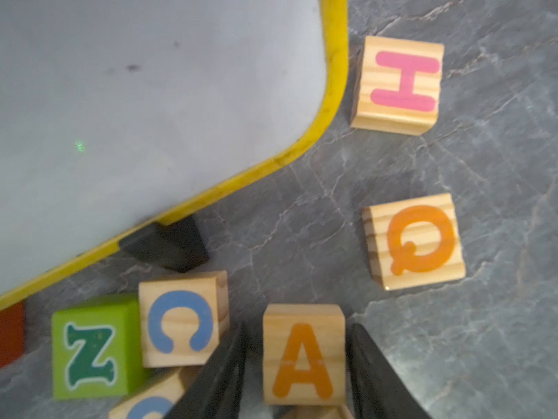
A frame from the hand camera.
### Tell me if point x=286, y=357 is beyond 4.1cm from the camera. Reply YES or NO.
YES

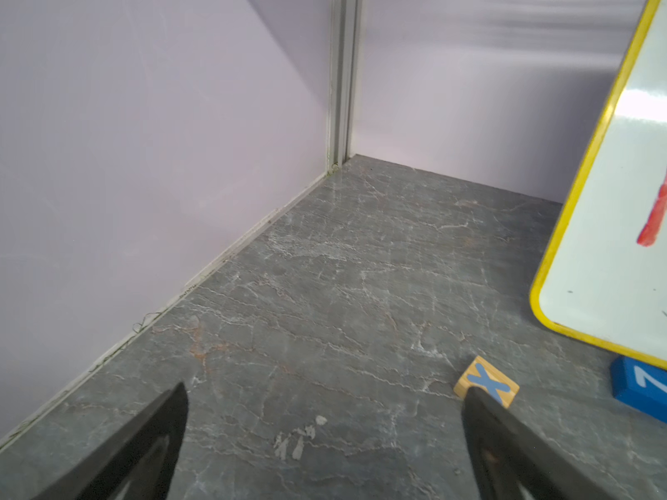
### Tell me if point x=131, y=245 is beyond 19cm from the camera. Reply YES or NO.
YES

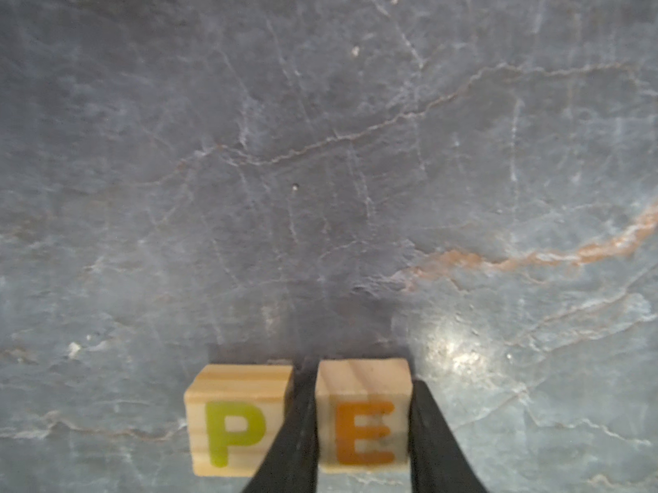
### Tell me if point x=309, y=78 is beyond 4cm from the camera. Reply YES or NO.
YES

